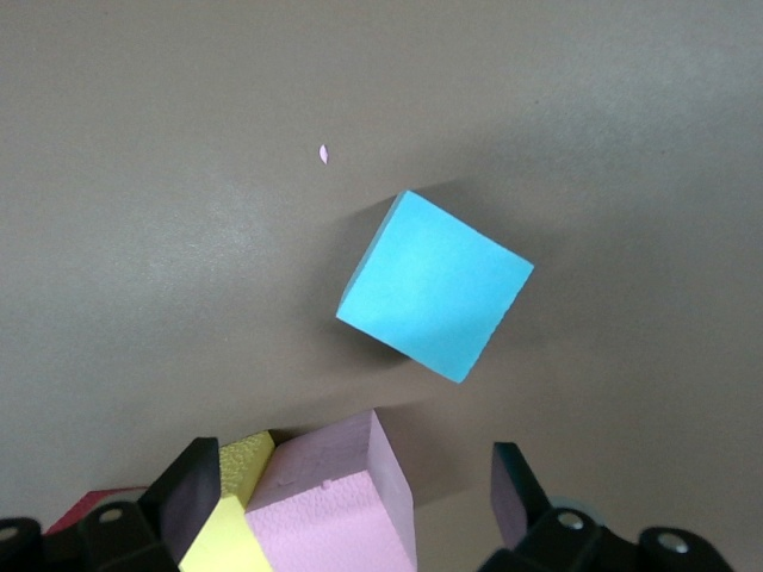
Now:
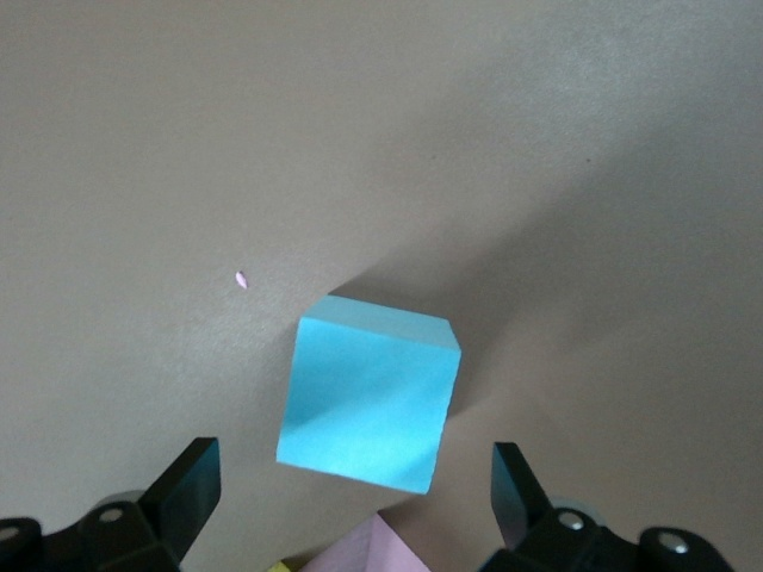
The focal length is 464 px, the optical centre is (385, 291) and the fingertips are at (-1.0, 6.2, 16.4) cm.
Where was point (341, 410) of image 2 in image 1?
[412, 287]
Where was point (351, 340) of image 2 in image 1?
[443, 226]
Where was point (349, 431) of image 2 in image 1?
[412, 309]
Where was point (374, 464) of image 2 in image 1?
[424, 344]
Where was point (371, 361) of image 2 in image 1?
[455, 251]
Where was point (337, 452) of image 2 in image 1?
[395, 324]
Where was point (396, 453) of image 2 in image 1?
[447, 340]
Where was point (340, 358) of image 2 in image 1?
[427, 240]
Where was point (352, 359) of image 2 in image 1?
[438, 244]
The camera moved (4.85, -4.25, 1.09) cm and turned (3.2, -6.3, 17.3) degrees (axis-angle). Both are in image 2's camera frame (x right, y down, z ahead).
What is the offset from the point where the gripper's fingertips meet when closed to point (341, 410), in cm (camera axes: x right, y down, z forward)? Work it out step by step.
In image 1: (412, 287)
Lens distortion: small
Corrected for the turn = (412, 287) rotated by (-3.2, 6.3, -17.3) degrees = (464, 297)
Shift in x = 464 - 341 = 123 px
Pixels from centre = 464 - 385 = 79 px
Depth = (focal length * move right - pixels from centre * move ahead) / shift = (464 * 4.85 - 79 * 1.09) / 123 = (2250.4 - 86.11) / 123 = 2164.29 / 123 = 17.6 cm
Right of the camera = (x - centre x) * depth / focal length = (341 - 385) * 17.6 / 464 = -1.7 cm
Down from the camera = (y - centre y) * depth / focal length = (410 - 291) * 17.6 / 464 = 4.5 cm
From the fingertips = (right, down, depth) - fingertips = (-1.7, 4.5, 17.6) - (-1.0, 6.2, 16.4) = (-0.7, -1.7, 1.2) cm
If I closed now, would that point be between the fingertips? maybe
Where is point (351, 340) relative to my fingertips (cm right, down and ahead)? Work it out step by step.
In image 1: (443, 226)
Lens distortion: small
Corrected for the turn = (443, 226) rotated by (-3.2, 6.3, -17.3) degrees = (476, 229)
Shift in x = 476 - 351 = 125 px
Pixels from centre = 476 - 385 = 91 px
Depth = (focal length * move right - pixels from centre * move ahead) / shift = (464 * 4.85 - 91 * 1.09) / 125 = (2250.4 - 99.19) / 125 = 2151.21 / 125 = 17.2 cm
Right of the camera = (x - centre x) * depth / focal length = (351 - 385) * 17.2 / 464 = -1.3 cm
Down from the camera = (y - centre y) * depth / focal length = (340 - 291) * 17.2 / 464 = 1.8 cm
From the fingertips = (right, down, depth) - fingertips = (-1.3, 1.8, 17.2) - (-1.0, 6.2, 16.4) = (-0.3, -4.4, 0.8) cm
If I closed now, would that point be between the fingertips? no
